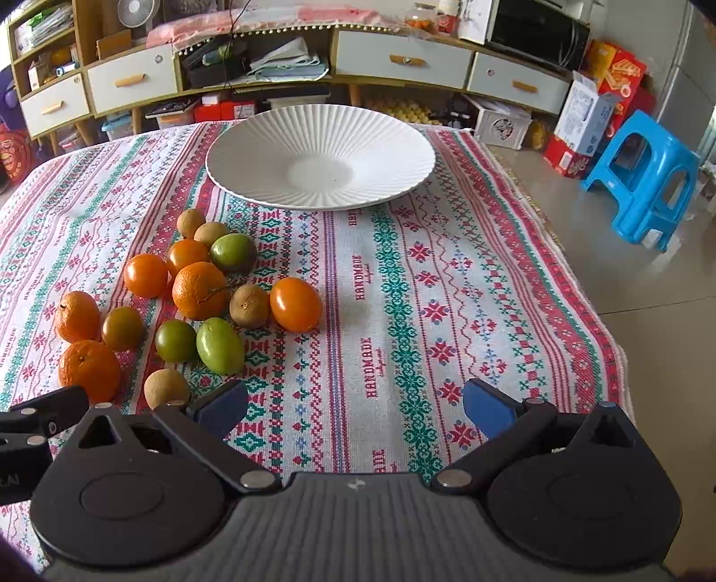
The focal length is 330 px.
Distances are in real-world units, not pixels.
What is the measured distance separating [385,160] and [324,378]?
0.225 meters

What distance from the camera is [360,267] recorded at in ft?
0.789

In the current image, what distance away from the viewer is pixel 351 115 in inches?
13.45

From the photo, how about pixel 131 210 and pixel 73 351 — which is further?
pixel 131 210

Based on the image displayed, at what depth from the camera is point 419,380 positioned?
0.194 m

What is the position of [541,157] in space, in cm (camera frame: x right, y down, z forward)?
(81.3, -64.3, 119.1)

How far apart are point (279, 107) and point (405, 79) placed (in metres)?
0.459

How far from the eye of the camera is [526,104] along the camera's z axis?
1036 millimetres

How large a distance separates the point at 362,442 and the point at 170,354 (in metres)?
0.123

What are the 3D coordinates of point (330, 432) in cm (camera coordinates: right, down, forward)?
(-1.4, 6.8, 16.9)

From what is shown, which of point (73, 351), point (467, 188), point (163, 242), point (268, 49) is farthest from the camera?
point (268, 49)

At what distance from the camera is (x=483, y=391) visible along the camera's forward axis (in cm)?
10.9

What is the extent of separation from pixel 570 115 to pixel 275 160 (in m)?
1.318

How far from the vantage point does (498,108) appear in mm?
1058

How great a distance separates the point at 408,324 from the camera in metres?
0.216

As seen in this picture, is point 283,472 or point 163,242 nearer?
point 283,472

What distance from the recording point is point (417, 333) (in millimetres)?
214

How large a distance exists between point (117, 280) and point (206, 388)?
12.6cm

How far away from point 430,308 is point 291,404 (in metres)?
0.110

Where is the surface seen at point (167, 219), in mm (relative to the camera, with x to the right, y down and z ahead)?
(-171, -78, 262)

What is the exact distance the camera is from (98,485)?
0.042 metres

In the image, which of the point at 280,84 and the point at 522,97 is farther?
the point at 522,97

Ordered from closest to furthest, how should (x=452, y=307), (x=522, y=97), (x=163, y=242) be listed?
(x=452, y=307)
(x=163, y=242)
(x=522, y=97)
